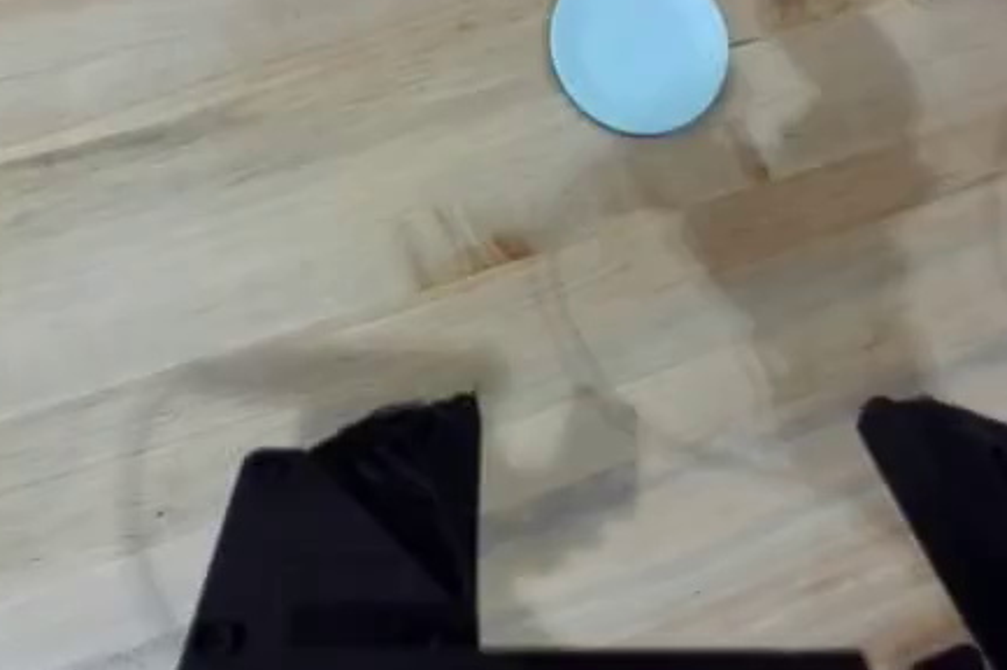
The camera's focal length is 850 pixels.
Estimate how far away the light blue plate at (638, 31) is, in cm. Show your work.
Actual span ≈ 11.5 cm
Edges: (550, 44), (729, 44)
Span in the image = 729 − 550 = 179 px
Distance from the camera = focal length × actual span / span in the image = 850 × 11.5 / 179 = 54.6 cm
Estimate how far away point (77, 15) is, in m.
0.485
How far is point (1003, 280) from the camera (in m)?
0.562
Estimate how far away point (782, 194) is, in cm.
54.3
